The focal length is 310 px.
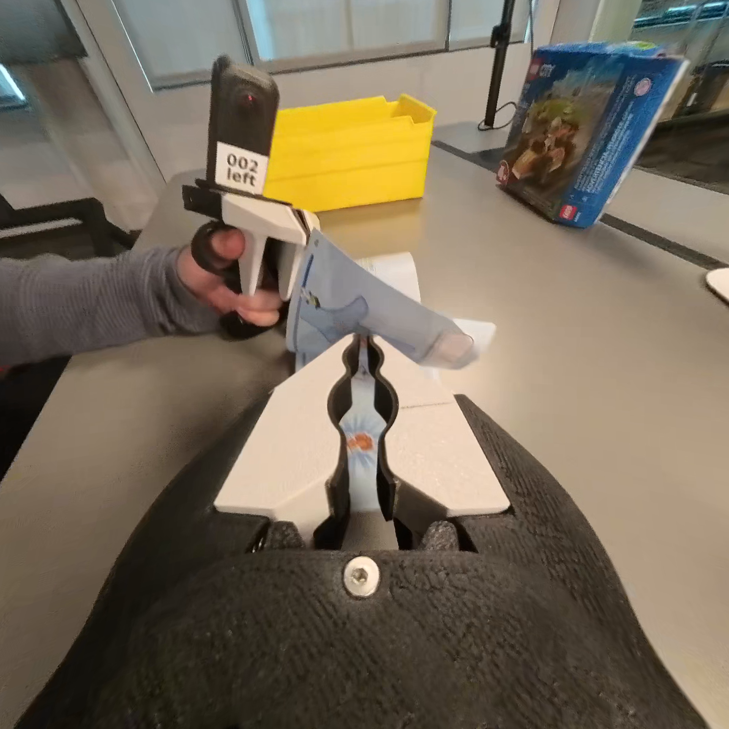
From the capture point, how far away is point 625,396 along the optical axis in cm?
19.7

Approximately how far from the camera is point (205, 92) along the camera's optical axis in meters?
2.180

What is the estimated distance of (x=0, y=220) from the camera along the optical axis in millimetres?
1241

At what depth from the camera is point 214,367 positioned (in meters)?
0.251

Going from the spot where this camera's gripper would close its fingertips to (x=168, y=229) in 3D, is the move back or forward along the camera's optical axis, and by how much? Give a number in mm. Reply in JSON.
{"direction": "forward", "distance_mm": 319}

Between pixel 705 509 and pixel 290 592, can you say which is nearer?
pixel 290 592

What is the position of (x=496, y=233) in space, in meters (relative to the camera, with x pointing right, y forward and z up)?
(0.159, 0.367, 0.157)

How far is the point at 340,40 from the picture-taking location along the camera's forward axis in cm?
226.1

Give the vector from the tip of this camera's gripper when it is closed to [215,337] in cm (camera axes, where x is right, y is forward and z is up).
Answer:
(-13.6, 12.6, 1.1)

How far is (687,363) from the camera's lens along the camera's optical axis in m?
0.211

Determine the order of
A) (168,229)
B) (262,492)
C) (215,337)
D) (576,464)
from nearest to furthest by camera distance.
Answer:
(262,492) < (576,464) < (215,337) < (168,229)

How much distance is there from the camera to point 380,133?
0.393 metres

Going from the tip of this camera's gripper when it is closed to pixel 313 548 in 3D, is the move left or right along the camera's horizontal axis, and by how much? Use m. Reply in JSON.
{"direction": "left", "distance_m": 0.025}

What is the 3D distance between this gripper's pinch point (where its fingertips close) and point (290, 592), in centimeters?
11.7

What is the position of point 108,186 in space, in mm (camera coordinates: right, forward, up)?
(-1829, 2181, 1266)

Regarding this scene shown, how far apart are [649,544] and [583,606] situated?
0.459ft

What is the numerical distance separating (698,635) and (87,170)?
3.166 m

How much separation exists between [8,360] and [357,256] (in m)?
0.344

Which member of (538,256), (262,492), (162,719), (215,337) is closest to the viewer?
(162,719)

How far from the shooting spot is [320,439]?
8.1cm

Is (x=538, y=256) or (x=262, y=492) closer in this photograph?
(x=262, y=492)

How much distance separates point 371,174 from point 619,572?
47.6 cm

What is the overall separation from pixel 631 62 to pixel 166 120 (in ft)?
9.735

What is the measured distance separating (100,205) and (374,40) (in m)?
2.353

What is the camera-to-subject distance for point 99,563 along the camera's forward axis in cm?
15.7

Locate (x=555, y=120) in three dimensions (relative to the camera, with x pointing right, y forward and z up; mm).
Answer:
(218, 349, 278)

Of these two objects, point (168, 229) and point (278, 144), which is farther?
point (168, 229)
